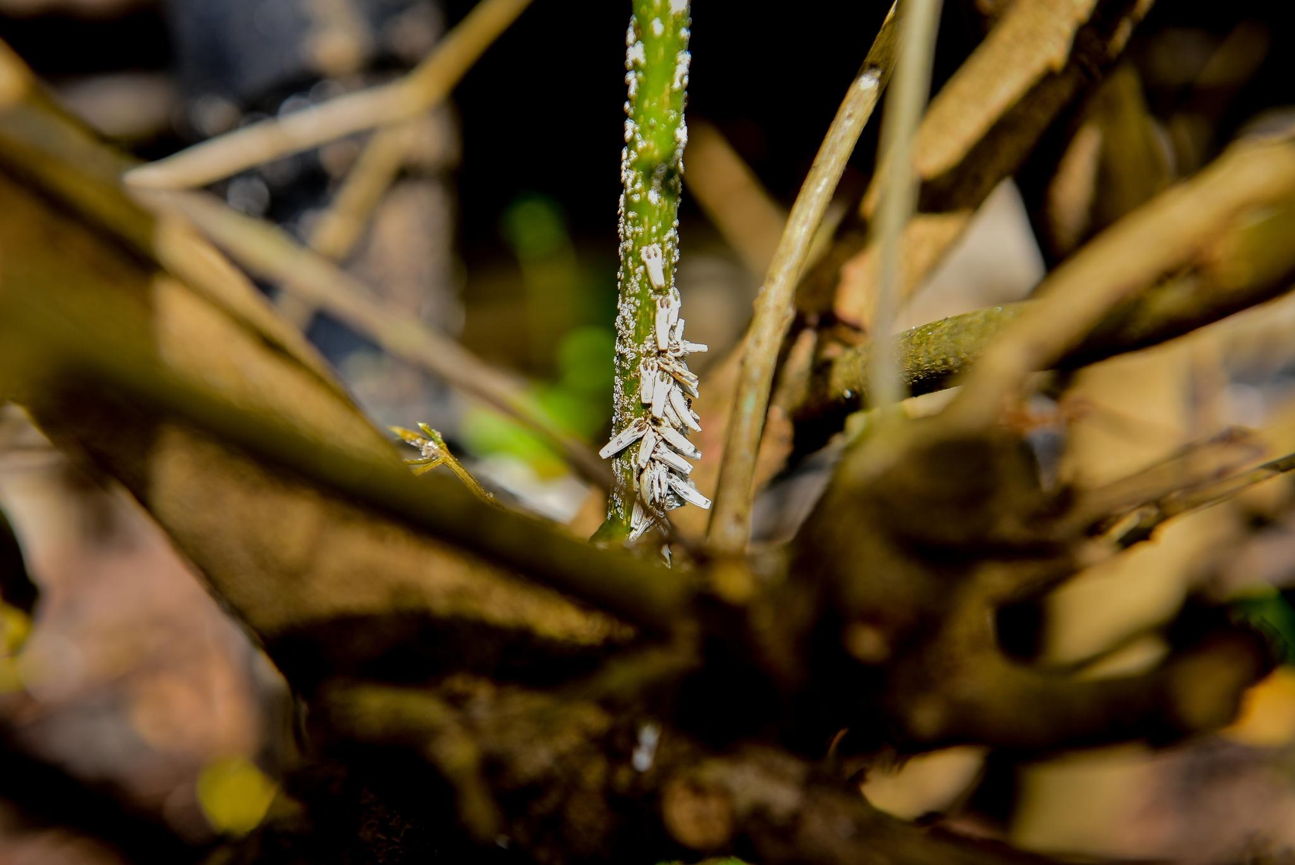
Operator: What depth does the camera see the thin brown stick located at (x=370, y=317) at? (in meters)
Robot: 0.109
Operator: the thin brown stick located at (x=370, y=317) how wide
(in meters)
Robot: 0.003
